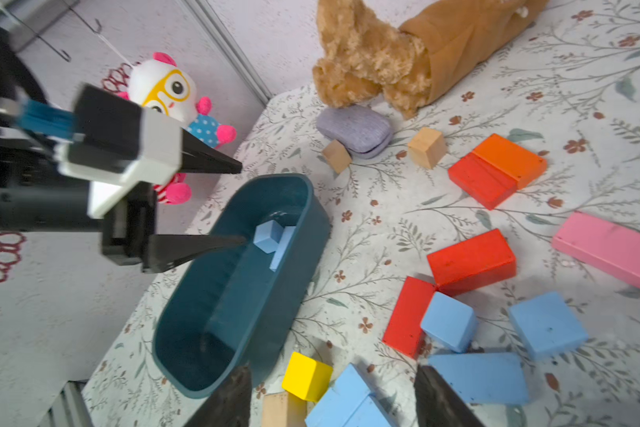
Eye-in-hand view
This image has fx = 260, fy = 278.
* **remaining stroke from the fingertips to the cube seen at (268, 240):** 251 millimeters.
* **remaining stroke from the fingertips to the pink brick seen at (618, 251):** 93 millimeters.
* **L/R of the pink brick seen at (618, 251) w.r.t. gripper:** Right.
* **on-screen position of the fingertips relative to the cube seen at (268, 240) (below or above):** Below.
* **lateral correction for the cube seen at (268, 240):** Left.
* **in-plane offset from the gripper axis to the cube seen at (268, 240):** Left: 91 millimeters and down: 82 millimeters.
